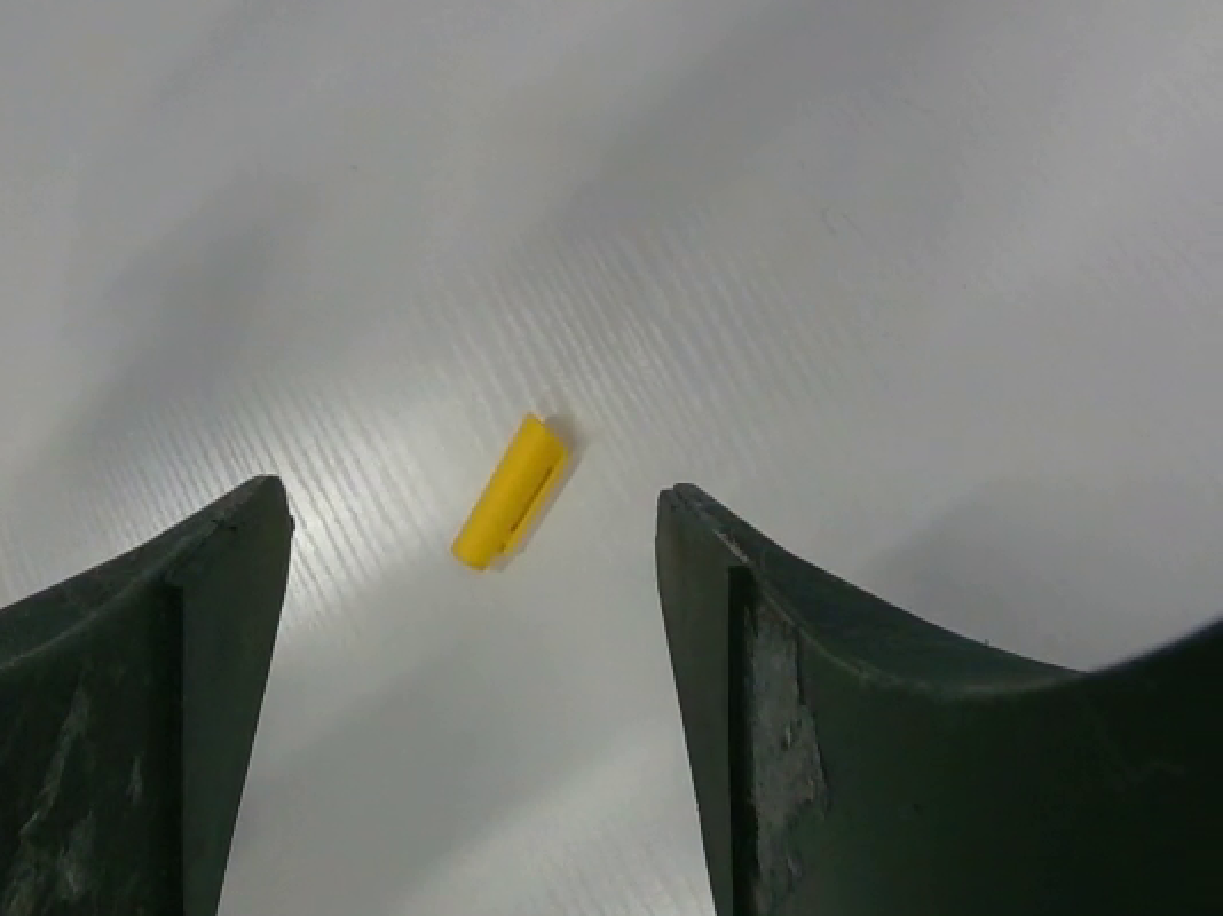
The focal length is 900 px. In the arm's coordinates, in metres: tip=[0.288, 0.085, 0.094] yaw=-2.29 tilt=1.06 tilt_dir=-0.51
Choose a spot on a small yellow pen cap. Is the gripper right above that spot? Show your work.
Small yellow pen cap: at (532, 463)
Spot straight below the gripper: (610, 504)
Error right in the image ≈ -0.018 m
Error up in the image ≈ 0.010 m
Image right, in the arm's axes = (cos(yaw), sin(yaw)) = (cos(-2.29), sin(-2.29)) = (-0.659, -0.752)
Image up, in the arm's axes = (-sin(yaw), cos(yaw)) = (0.752, -0.659)
Move = error right × image right + error up × image up = -0.018 × (-0.659, -0.752) + 0.010 × (0.752, -0.659) = (0.019, 0.007) m
Goal = tip + move = (0.288, 0.085) + (0.019, 0.007) = (0.307, 0.092) m
Distance to move = √(0.019² + 0.007²) = 0.02025 m
Lined up (within 0.02 m)? 0.02025 ≥ 0.02, so no
